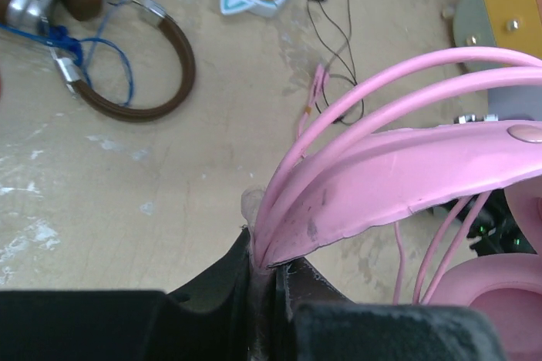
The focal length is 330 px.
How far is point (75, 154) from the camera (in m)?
0.389
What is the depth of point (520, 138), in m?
0.099
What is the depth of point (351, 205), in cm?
9.7
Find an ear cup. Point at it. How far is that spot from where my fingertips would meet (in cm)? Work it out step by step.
Where the fingertips would meet: pixel (272, 235), depth ≈ 14.8 cm
Ear cup: pixel (85, 12), depth ≈ 36.8 cm
Ahead = object depth - fingertip depth = 36.8 - 14.8 = 22.0 cm
Right of the fingertips ≈ -22.1 cm
Down from the fingertips ≈ -21.3 cm
Distance = √(ahead² + right² + down²) = √(22.0² + (-22.1)² + (-21.3)²) = 37.8 cm
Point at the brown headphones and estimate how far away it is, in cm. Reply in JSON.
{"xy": [19, 10], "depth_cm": 32.2}
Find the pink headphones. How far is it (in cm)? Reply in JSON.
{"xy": [428, 166], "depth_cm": 9.8}
